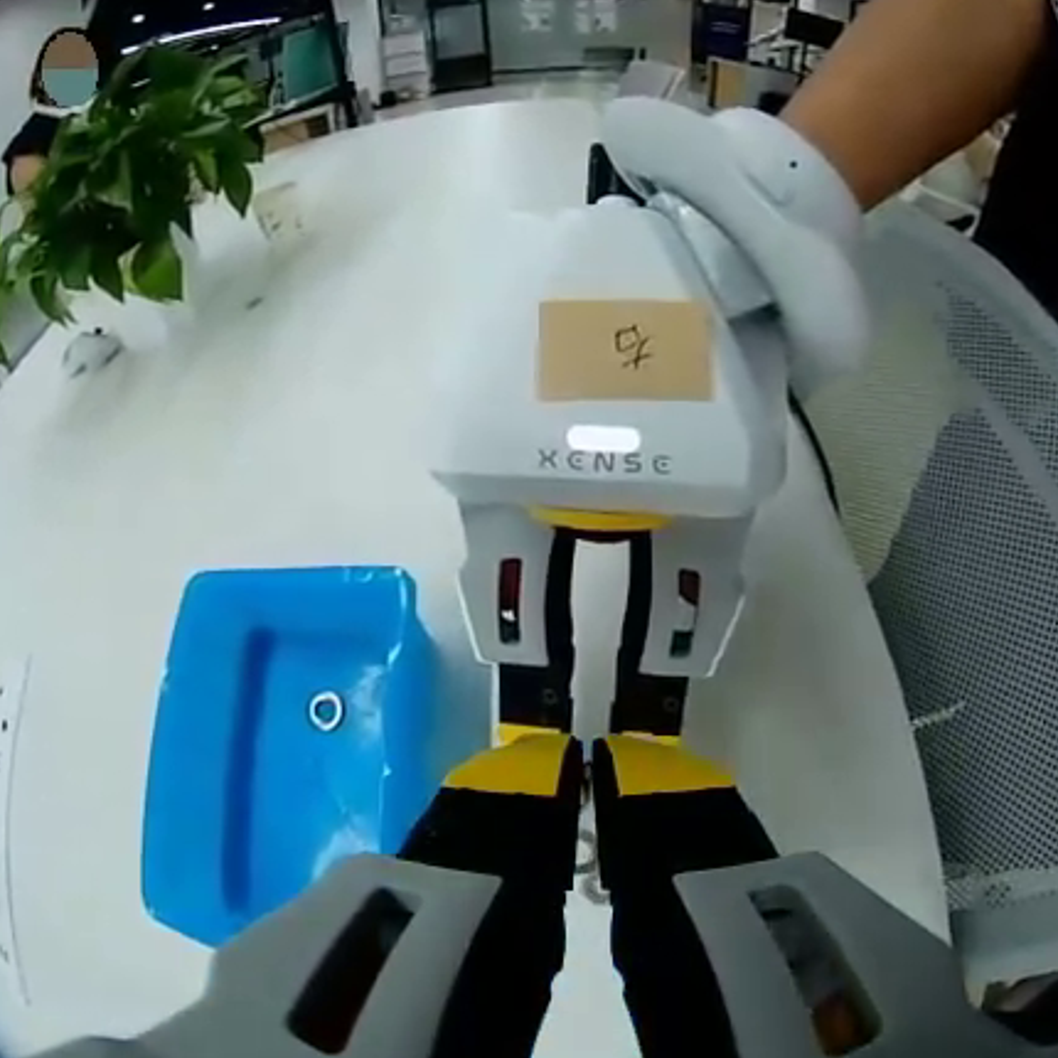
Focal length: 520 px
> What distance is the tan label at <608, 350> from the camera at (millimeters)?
Measured from the camera, the tan label at <608, 350> is 76 millimeters away.
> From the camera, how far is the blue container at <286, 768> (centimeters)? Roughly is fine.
Relative to the camera, the blue container at <286, 768> sits at a depth of 19 centimeters.
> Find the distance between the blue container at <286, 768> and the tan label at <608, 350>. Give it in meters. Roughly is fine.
Going straight from the blue container at <286, 768> to the tan label at <608, 350> covers 0.23 meters.
